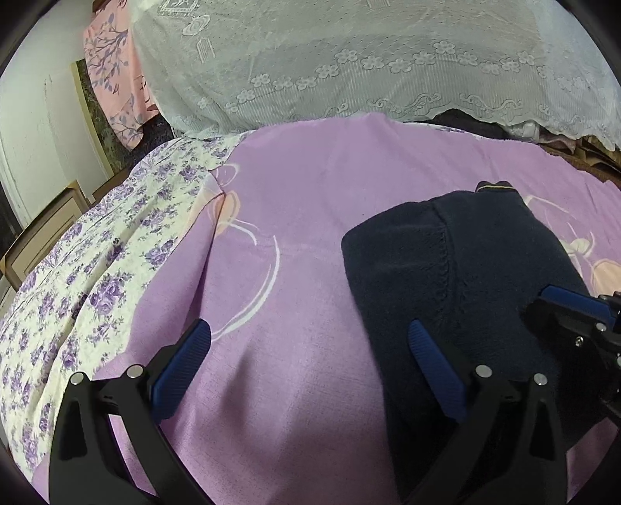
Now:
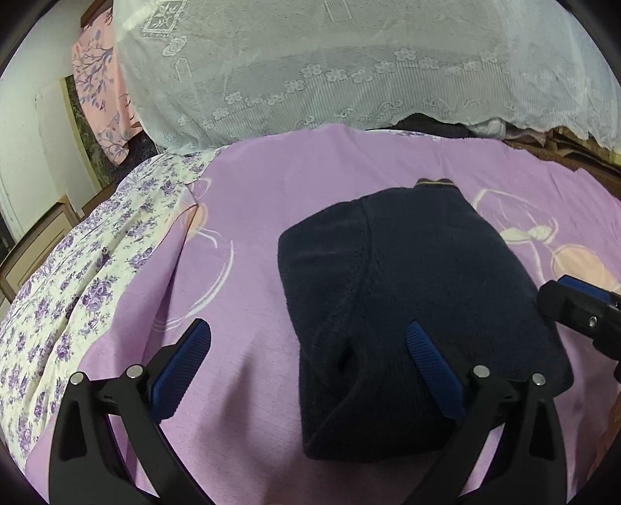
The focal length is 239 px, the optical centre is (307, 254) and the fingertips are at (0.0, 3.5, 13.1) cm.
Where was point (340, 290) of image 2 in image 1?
[430, 303]
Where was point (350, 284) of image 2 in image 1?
[441, 297]
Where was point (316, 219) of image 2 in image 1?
[384, 219]
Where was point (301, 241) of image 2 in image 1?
[372, 243]
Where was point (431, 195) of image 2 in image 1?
[498, 201]
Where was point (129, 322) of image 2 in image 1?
[148, 335]
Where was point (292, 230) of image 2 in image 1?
[357, 231]
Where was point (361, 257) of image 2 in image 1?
[449, 268]
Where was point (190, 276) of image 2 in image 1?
[225, 278]
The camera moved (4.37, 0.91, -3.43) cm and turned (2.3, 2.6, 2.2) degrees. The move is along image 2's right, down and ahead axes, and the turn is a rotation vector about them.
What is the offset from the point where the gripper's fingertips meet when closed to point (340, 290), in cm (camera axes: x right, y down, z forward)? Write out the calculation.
Same point in image 1: (430, 303)
Lens distortion: too large to triangulate
Estimated depth ≈ 13.9 cm
Right of the camera = (x − centre x) × depth / focal length = (340 − 307) × 13.9 / 239 = 1.9 cm
Down from the camera = (y − centre y) × depth / focal length = (290 − 254) × 13.9 / 239 = 2.1 cm
Offset = (right, down, depth) − fingertips = (1.9, 2.1, 13.9) − (0.0, 3.5, 13.1) = (1.9, -1.4, 0.8) cm
Between the fingers? maybe
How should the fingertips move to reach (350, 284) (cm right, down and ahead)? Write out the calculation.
Same point in image 1: (441, 297)
Lens distortion: too large to triangulate
Estimated depth ≈ 14.1 cm
Right of the camera = (x − centre x) × depth / focal length = (350 − 307) × 14.1 / 239 = 2.5 cm
Down from the camera = (y − centre y) × depth / focal length = (284 − 254) × 14.1 / 239 = 1.8 cm
Offset = (right, down, depth) − fingertips = (2.5, 1.8, 14.1) − (0.0, 3.5, 13.1) = (2.5, -1.7, 1.0) cm
Between the fingers? maybe
